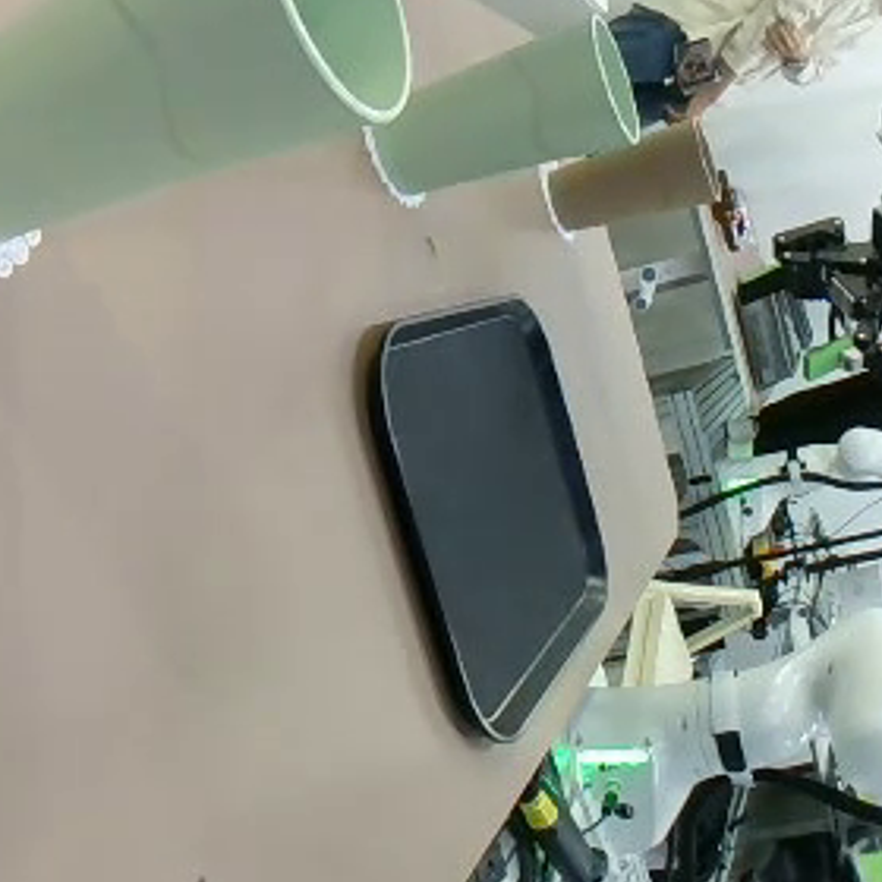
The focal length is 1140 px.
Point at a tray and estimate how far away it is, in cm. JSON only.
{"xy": [489, 502], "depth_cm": 82.6}
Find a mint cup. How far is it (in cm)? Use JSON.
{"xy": [152, 61], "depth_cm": 27.6}
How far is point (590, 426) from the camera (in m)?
1.147
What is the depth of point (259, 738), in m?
0.468
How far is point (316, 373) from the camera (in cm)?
60.2
